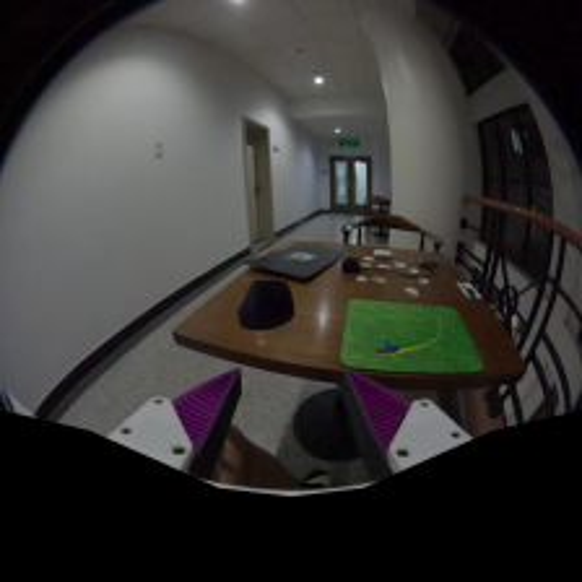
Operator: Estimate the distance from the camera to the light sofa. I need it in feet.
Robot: not found
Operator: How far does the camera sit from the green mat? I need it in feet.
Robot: 1.2
